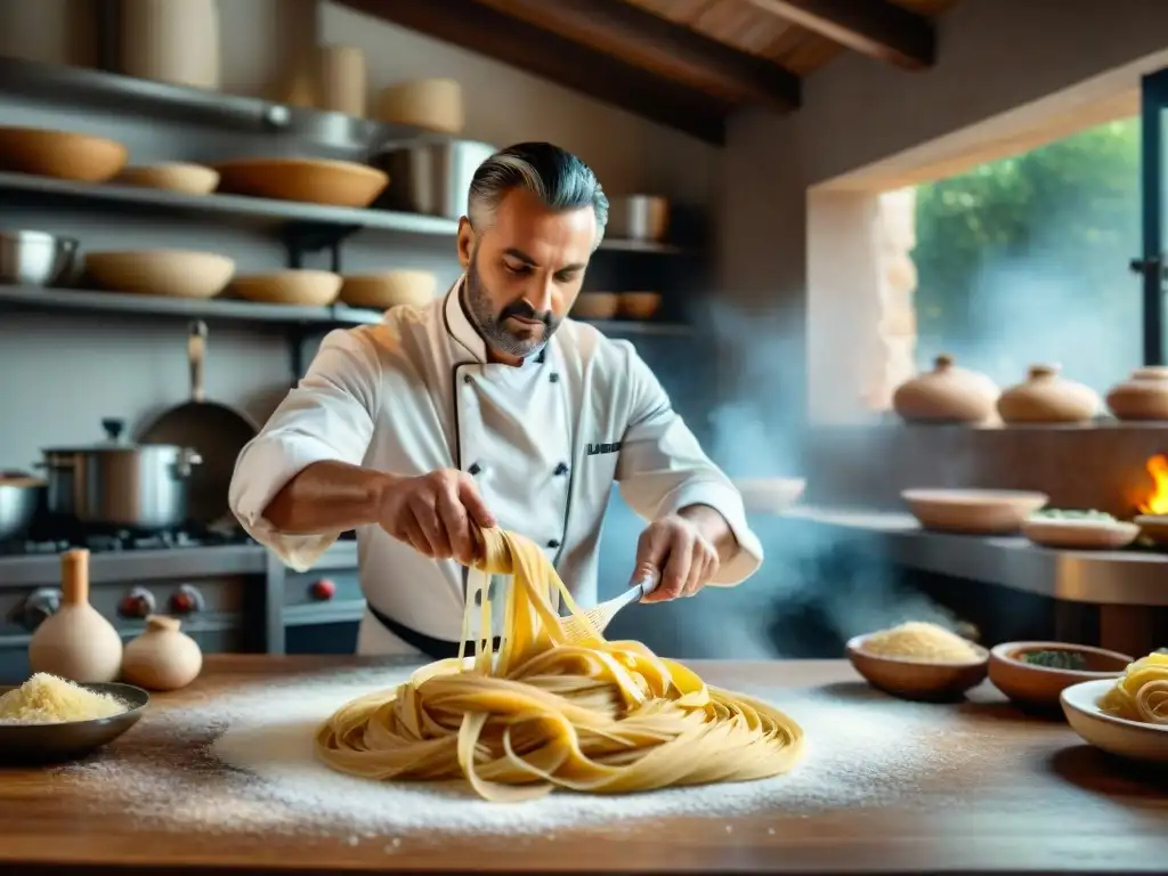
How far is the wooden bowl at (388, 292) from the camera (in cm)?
435.0
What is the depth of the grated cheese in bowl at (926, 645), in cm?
207.4
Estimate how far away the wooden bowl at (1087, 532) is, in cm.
299.6
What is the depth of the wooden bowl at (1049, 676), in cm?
192.1
